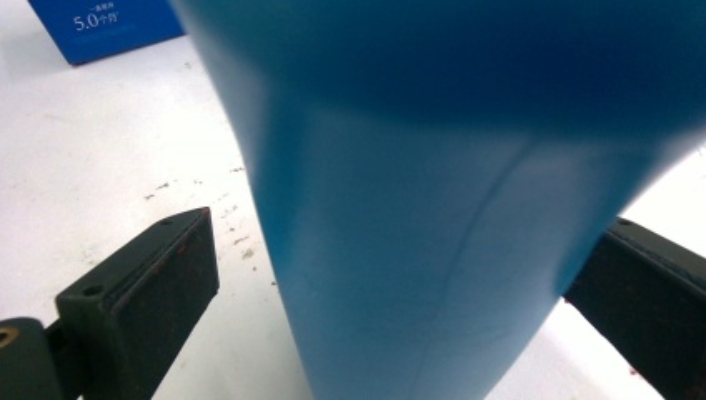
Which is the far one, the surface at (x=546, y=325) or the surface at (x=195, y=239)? the surface at (x=546, y=325)
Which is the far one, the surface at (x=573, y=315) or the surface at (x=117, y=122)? the surface at (x=117, y=122)
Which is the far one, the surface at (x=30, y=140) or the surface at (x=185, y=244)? the surface at (x=30, y=140)
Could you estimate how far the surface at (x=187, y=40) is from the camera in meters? 0.336 m
